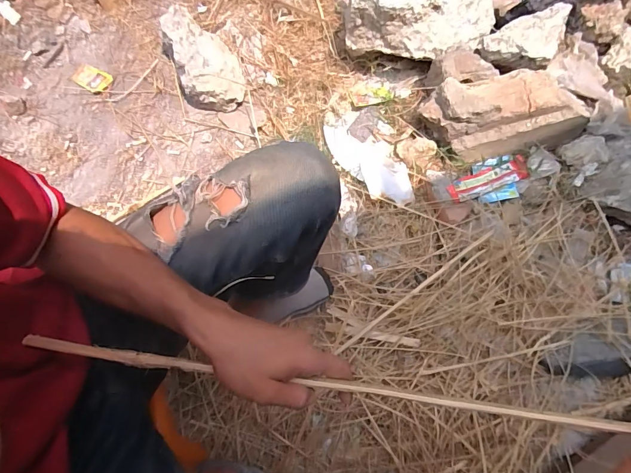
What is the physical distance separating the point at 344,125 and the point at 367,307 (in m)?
0.49

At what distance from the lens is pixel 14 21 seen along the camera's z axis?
108.1 centimetres

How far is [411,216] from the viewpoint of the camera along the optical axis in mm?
894

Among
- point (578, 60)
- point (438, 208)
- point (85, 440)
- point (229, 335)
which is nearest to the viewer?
point (229, 335)

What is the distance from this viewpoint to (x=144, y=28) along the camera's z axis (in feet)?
3.59

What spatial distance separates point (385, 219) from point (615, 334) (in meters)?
0.50

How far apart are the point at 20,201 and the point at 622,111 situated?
114.4 cm

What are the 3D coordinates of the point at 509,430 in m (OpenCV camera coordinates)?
(0.360, 0.360, 0.709)

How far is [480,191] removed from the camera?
91.4 centimetres

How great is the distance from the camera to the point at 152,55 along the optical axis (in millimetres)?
1074

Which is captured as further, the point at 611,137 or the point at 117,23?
the point at 117,23

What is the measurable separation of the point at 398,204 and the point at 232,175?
0.57m

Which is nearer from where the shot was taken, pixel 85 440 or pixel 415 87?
pixel 85 440

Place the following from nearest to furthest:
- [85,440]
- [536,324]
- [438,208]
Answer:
1. [85,440]
2. [536,324]
3. [438,208]

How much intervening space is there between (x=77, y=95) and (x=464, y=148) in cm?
101.1

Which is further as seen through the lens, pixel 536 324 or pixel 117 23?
pixel 117 23

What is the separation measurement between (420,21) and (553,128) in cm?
39.8

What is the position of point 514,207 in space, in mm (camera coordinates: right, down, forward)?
(476, -69, 912)

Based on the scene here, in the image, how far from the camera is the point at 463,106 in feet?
2.77

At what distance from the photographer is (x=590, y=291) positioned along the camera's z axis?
0.80m

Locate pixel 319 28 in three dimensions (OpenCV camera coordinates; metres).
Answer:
(0.013, -0.599, 1.102)

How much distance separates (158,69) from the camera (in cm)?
105.9

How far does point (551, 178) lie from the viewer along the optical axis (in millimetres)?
895
